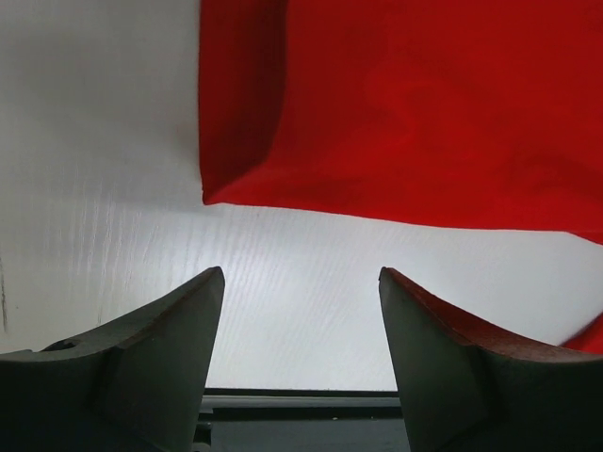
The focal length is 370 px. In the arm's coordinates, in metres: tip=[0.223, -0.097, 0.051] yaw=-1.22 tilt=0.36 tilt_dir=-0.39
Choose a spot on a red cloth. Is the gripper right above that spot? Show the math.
Red cloth: at (421, 112)
Going straight down, the gripper lands at: (281, 226)
Gap right in the picture ~ 0.060 m
Gap up in the picture ~ 0.053 m
Picture right, in the arm's axes = (cos(yaw), sin(yaw)) = (cos(-1.22), sin(-1.22)) = (0.344, -0.939)
Picture up, in the arm's axes = (-sin(yaw), cos(yaw)) = (0.939, 0.344)
Move = gap right * picture right + gap up * picture up = 0.060 * (0.344, -0.939) + 0.053 * (0.939, 0.344) = (0.070, -0.038) m
Goal = tip + move = (0.223, -0.097) + (0.070, -0.038) = (0.293, -0.135) m
Length of the move = sqrt(0.070**2 + (-0.038)**2) = 0.080 m
Lined up (within 0.02 m)? 0.080 >= 0.02, so no
